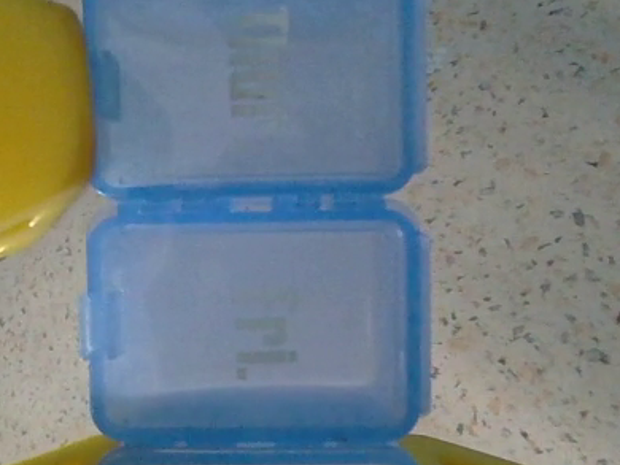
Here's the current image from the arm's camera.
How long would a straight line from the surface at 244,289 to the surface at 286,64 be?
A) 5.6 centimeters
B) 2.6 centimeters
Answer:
B
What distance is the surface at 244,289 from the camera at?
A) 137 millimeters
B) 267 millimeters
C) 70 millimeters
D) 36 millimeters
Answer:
C
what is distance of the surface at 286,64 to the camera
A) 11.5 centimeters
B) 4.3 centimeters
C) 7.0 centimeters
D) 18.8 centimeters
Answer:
C
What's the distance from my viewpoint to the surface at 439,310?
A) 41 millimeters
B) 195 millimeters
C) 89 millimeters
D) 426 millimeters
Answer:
B
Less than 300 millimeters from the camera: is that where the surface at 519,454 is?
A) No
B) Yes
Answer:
B
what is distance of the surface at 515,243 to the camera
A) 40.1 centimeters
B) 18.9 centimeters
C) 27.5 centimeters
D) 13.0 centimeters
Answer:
B
